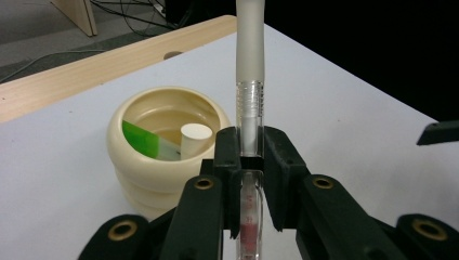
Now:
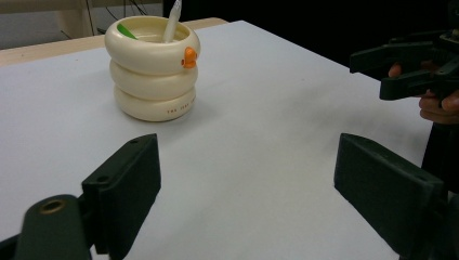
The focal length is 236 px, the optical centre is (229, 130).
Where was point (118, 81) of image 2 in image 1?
[126, 187]
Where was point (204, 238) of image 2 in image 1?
out of view
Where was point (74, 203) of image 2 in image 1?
on the gripper
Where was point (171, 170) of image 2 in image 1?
out of view
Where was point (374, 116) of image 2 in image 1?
[421, 174]
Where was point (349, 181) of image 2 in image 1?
on the gripper
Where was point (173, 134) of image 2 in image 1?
hidden
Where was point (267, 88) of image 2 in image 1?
[299, 138]
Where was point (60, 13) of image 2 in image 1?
out of view
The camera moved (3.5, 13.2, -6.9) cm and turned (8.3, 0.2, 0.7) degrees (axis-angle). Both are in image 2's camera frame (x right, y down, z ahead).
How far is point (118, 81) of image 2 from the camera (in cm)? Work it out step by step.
In image 1: (126, 187)
Lens distortion: small
Without the rotation = (126, 187) rotated by (-8.3, -0.2, -0.7) degrees = (121, 226)
Disparity in y = 226 − 81 = 145 px
Pixels from centre = 226 − 130 = 96 px
Depth = (focal length × move down − pixels from centre × move ahead) ÷ disparity = (236 × 13.2 − 96 × (-6.9)) ÷ 145 = (3115.2 − (-662.4)) ÷ 145 = 3777.6 ÷ 145 = 26.1 cm
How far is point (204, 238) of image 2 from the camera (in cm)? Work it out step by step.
In image 1: out of view, so can't triangulate
Depth ≈ 19.6 cm
